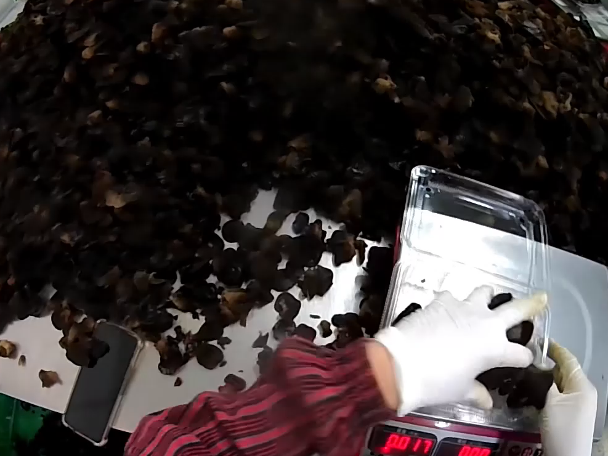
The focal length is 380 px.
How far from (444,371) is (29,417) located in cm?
118.5

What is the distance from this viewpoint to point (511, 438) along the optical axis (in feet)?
1.076

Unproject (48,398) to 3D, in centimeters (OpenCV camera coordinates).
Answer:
(-38.6, 23.9, 43.0)

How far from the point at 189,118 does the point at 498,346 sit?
1.528 ft

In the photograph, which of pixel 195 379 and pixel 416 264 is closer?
pixel 416 264

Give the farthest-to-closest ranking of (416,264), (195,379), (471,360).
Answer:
(195,379)
(416,264)
(471,360)

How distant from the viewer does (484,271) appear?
0.387m

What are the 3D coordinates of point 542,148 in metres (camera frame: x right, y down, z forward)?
(0.334, -0.129, 0.451)

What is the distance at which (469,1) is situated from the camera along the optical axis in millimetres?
452

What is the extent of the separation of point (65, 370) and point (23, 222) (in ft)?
0.755

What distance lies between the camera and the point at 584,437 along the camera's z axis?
0.739 ft

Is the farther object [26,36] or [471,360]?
[26,36]

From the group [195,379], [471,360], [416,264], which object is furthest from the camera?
[195,379]

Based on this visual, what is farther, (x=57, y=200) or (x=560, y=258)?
(x=57, y=200)

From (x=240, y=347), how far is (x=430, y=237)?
27.0 cm

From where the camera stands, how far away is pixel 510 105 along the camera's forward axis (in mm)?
435

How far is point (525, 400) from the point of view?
0.279m

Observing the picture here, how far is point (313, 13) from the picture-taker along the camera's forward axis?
45.8cm

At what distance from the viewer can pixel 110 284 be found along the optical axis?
0.467m

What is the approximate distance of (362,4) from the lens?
0.446m

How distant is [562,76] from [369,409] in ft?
1.679

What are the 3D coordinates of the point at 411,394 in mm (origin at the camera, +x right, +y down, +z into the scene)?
(73, 107, 225)

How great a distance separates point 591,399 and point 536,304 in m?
0.105
